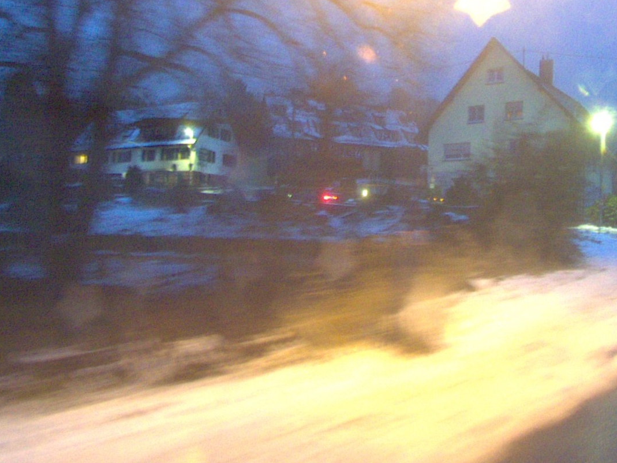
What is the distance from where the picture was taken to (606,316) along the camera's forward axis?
7675 millimetres

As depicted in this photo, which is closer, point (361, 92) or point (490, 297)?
point (490, 297)

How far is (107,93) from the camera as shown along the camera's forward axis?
458 inches

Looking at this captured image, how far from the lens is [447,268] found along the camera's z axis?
365 inches

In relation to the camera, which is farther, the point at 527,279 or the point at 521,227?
the point at 521,227

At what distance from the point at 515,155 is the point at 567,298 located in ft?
17.0

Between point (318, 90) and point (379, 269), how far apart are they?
18.4 ft

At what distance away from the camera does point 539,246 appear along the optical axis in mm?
13559

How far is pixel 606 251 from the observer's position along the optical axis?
16.0m

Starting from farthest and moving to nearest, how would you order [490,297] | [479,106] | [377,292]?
[479,106]
[490,297]
[377,292]

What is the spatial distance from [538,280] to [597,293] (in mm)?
964

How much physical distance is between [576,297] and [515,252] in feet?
8.49

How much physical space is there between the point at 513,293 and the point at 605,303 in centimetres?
127

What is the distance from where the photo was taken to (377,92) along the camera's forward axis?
1549 centimetres

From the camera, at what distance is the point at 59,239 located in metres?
14.5

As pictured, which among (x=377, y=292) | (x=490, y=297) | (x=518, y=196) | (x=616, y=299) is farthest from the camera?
(x=518, y=196)

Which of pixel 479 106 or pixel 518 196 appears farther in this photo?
pixel 479 106

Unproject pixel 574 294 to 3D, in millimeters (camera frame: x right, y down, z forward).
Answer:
(4101, 934, 9274)

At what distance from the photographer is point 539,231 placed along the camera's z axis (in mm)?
12643

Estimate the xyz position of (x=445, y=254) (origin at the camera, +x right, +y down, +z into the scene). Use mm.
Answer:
(2240, 368, 9690)

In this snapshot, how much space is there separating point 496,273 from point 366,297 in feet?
11.9

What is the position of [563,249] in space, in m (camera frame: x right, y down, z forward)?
(5.88, 0.38, 13.78)

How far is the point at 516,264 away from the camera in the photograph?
11164 millimetres
